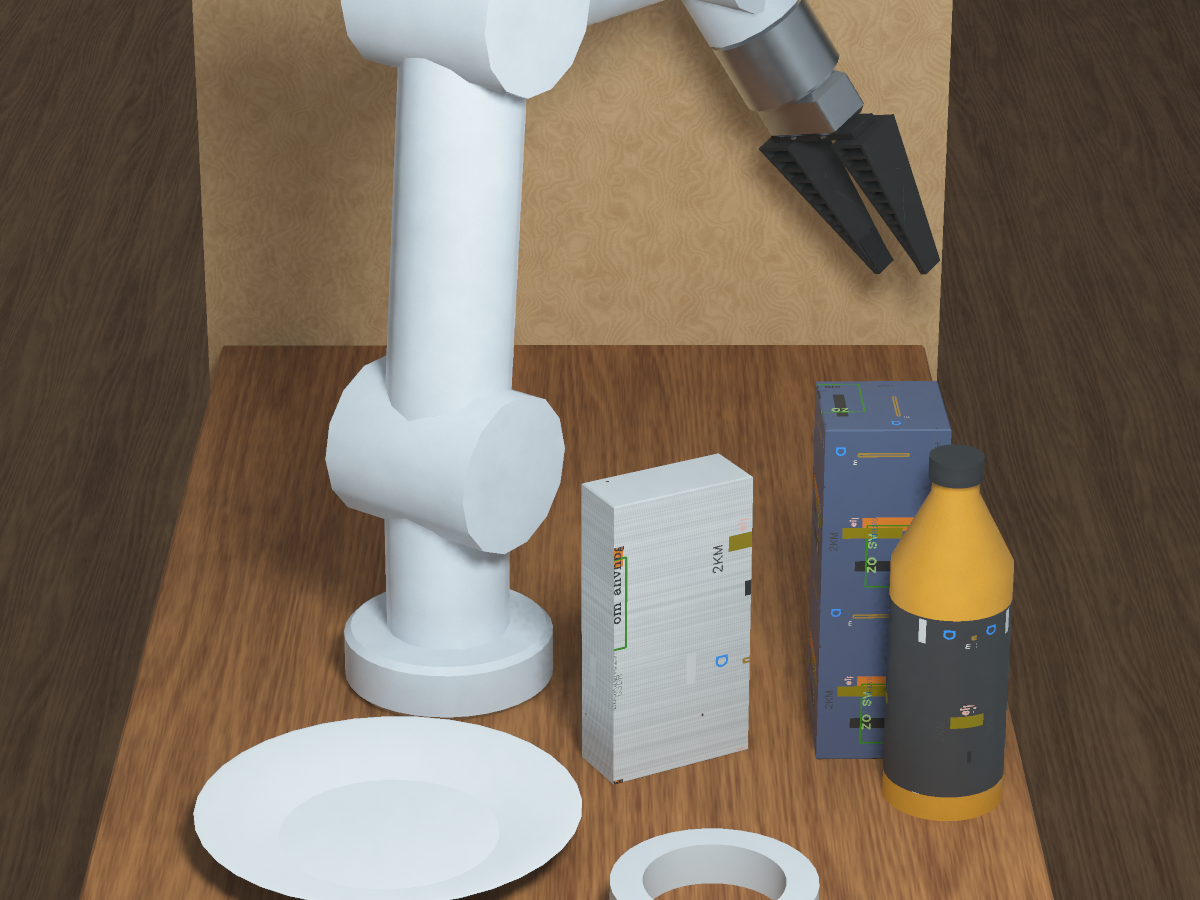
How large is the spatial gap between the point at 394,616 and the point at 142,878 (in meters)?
0.260

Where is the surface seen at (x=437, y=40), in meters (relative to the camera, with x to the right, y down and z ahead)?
(-0.090, -0.226, 1.945)

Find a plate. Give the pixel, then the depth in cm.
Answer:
[388,810], 196.8 cm

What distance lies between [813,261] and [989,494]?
177.3 cm

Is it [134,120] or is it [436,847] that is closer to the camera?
[436,847]

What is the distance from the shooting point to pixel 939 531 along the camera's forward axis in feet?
6.273

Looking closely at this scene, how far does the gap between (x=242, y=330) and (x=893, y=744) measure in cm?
81.9

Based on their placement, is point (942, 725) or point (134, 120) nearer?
point (942, 725)

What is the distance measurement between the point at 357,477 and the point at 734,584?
23.4 centimetres

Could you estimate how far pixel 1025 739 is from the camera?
3.746 m

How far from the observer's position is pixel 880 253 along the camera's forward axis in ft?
8.111

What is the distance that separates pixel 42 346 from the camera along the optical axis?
4.777 metres

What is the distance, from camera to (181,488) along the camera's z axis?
14.252ft

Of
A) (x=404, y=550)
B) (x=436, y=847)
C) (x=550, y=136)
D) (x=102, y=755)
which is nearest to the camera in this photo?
(x=436, y=847)

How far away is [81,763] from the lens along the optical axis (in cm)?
369.5

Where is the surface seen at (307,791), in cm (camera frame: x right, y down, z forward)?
(-16.4, 19.2, 198.4)

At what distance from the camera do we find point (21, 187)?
5377 millimetres

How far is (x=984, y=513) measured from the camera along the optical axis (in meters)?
1.919
